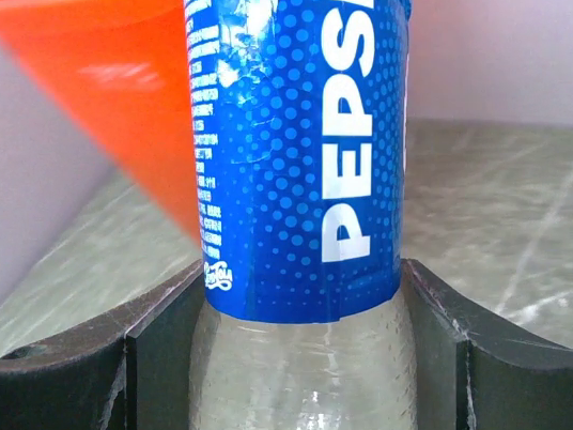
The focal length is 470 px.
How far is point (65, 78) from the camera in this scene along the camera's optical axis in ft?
1.32

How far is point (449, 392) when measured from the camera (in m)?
0.09

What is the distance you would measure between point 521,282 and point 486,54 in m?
0.28

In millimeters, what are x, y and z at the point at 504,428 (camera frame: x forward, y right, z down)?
(60, 29, 29)

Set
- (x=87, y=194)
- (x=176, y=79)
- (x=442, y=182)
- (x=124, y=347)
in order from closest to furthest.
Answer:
(x=124, y=347) < (x=176, y=79) < (x=442, y=182) < (x=87, y=194)

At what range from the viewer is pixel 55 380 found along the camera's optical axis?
0.06m

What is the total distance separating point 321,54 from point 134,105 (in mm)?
331

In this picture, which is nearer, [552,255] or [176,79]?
[176,79]

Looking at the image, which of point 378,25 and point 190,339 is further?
point 190,339

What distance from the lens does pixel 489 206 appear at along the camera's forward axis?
53.0 cm

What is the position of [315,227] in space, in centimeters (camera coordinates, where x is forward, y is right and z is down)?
(9.6, 0.6, 0.3)

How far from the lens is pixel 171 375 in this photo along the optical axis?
10.9cm

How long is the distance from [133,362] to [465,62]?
1.945 feet

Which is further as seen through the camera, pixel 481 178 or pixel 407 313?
pixel 481 178

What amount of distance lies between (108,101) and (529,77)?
0.48m

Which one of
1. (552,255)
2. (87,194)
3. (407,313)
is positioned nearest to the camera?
(407,313)

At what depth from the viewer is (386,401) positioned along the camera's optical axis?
0.363 feet

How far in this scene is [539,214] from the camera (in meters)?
0.50

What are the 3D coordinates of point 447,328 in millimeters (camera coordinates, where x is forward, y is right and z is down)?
(88, 31, 22)

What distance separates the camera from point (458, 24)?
21.24 inches

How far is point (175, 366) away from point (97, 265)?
675 millimetres

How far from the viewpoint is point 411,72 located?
2.053 ft

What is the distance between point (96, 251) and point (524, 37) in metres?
0.68
